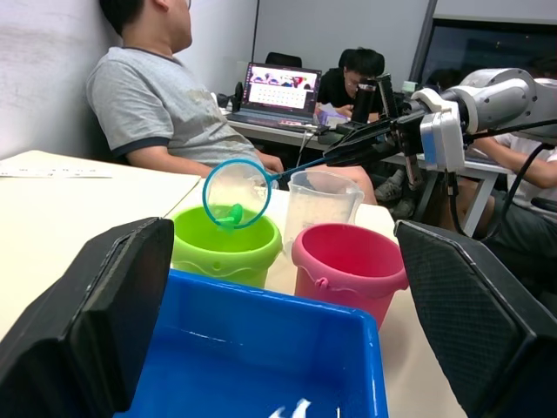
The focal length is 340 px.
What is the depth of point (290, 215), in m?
0.475
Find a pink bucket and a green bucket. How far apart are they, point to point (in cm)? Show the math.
Pink bucket: at (329, 278), depth ≈ 29.4 cm
Green bucket: at (237, 256), depth ≈ 30.2 cm
Offset in the image plane ≈ 8.2 cm
Depth offset = 30.2 - 29.4 = 0.8 cm
Straight-line distance = √(offset in the image plane² + depth offset²) = √(8.2² + 0.8²) = 8.2 cm
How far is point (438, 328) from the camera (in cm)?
7.7
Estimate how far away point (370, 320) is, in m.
0.258
